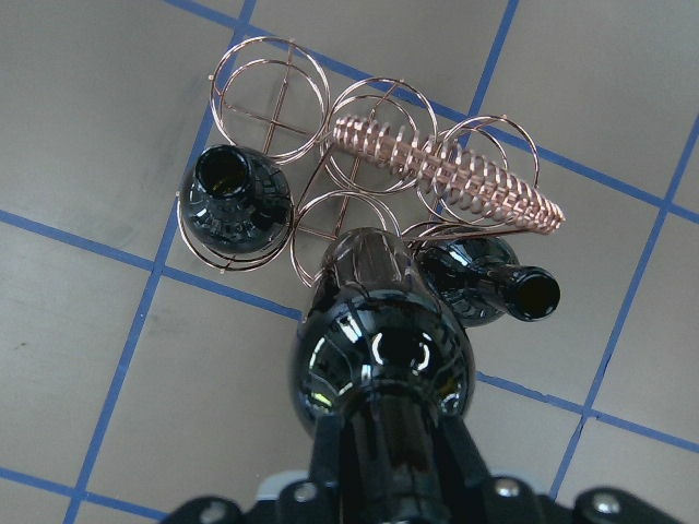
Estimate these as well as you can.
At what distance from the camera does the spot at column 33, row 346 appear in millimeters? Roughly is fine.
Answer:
approximately 474 mm
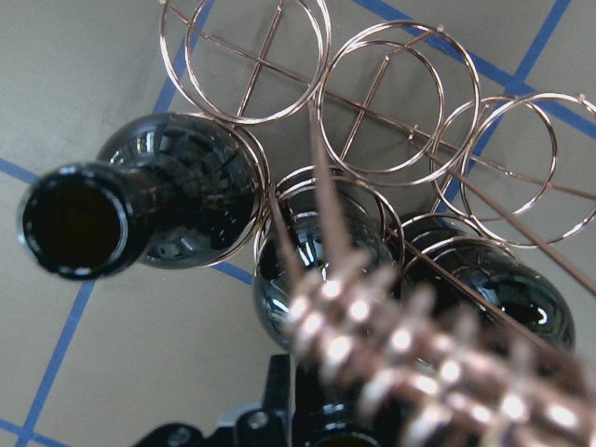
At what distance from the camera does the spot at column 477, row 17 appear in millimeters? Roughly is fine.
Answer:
approximately 321 mm
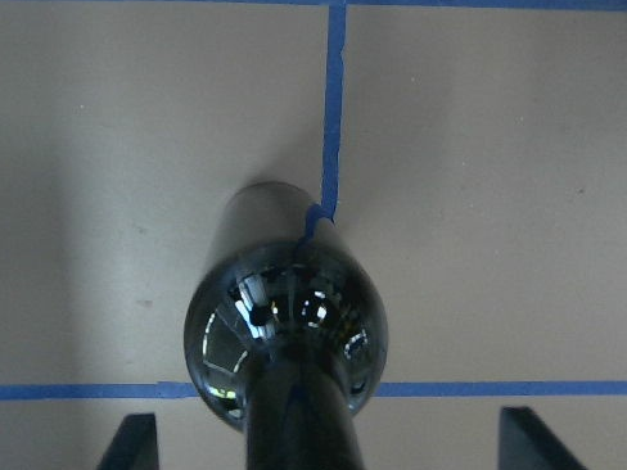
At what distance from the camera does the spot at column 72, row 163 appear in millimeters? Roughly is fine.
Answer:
approximately 334 mm
